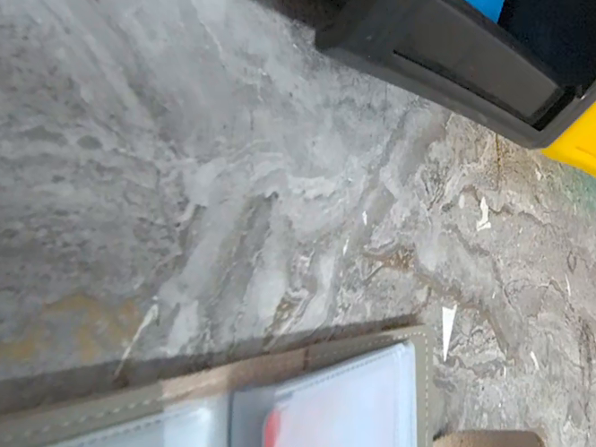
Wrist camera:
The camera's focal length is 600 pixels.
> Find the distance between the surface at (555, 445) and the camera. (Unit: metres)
In camera coordinates, the surface at (555, 445) has a depth of 0.300 metres.
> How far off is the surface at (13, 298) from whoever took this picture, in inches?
Seen from the camera, the surface at (13, 298) lies at a depth of 5.1 inches.
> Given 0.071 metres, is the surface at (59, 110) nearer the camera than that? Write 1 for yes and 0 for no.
0
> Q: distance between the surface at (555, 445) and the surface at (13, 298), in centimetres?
The distance of the surface at (555, 445) from the surface at (13, 298) is about 26.8 centimetres.
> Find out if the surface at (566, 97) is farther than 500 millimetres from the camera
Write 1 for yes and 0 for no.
0
